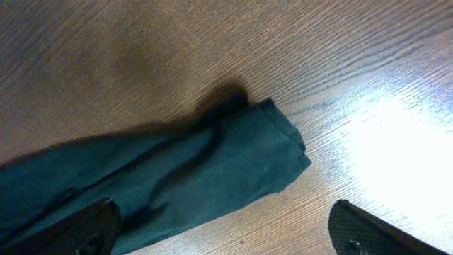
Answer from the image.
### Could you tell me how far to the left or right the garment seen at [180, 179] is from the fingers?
4.3 cm to the left

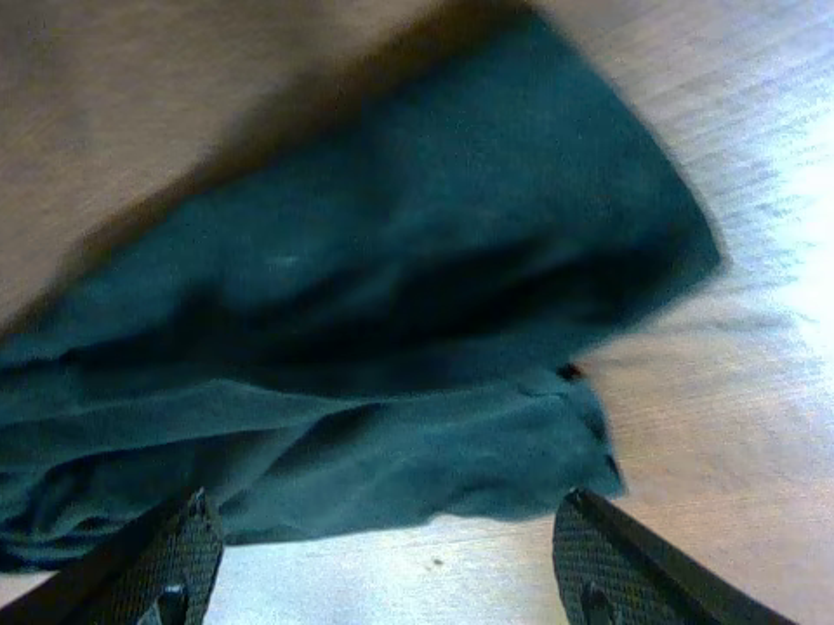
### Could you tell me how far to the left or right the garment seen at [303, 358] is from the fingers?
2.6 cm to the left

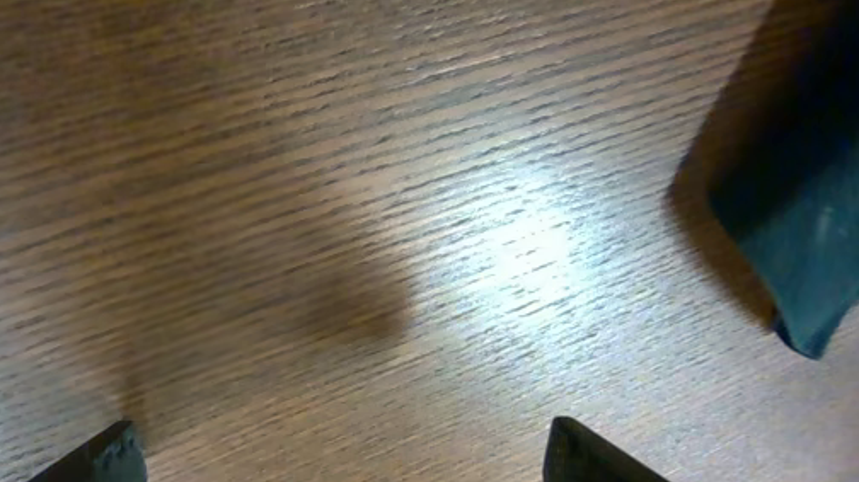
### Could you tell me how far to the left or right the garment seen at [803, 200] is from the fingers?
9.5 cm to the right

